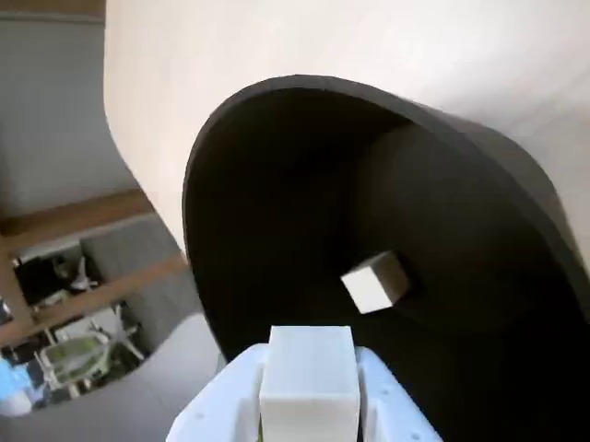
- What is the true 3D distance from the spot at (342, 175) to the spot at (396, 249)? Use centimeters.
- 5.2 cm or so.
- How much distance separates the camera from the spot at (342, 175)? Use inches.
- Estimated at 7.1 in.
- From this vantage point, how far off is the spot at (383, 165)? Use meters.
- I'd estimate 0.172 m.
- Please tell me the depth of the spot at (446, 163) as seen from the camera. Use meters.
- Estimated at 0.151 m.
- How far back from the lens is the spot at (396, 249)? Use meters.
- 0.181 m.
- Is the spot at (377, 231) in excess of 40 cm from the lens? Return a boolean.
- False
